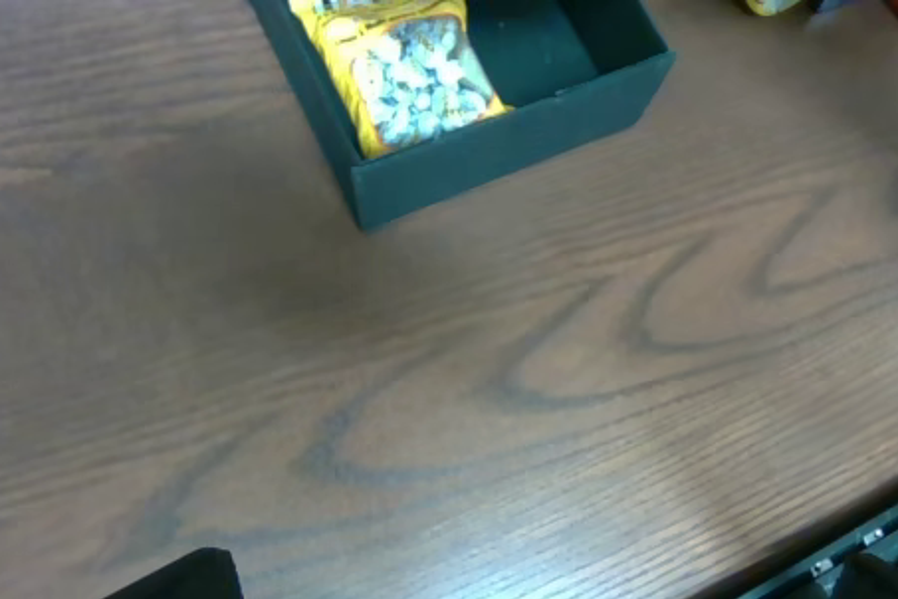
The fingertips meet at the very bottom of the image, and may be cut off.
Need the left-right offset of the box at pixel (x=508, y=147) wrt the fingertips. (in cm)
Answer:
left: 1.3
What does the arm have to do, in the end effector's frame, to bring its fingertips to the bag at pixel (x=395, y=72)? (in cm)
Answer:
left: 8.1, then up: 5.7, then forward: 35.3
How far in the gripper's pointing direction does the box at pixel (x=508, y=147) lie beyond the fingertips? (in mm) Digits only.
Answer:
329
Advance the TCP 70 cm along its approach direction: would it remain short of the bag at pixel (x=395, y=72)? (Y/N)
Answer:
N
